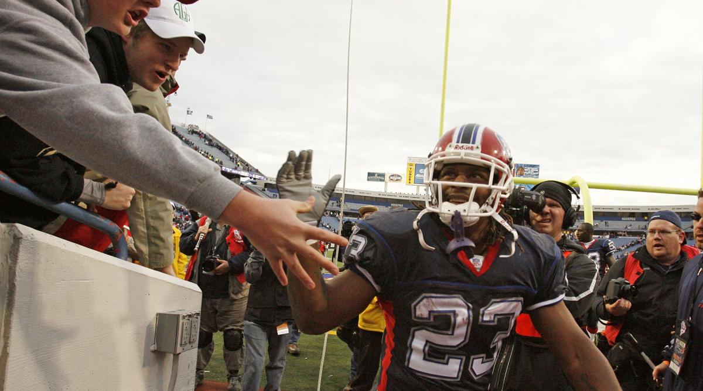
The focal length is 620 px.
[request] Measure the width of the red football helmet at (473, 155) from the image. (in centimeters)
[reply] The real-world width of the red football helmet at (473, 155) is close to 26.1 centimeters.
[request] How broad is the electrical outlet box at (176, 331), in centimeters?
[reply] The electrical outlet box at (176, 331) is approximately 12.9 centimeters in width.
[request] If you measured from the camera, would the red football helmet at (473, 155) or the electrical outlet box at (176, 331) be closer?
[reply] Looking at the red football helmet at (473, 155) and the electrical outlet box at (176, 331), what sits nearer the lens is the electrical outlet box.
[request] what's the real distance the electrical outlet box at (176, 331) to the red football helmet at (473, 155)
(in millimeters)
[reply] The real-world distance between the electrical outlet box at (176, 331) and the red football helmet at (473, 155) is approximately 934 millimeters.
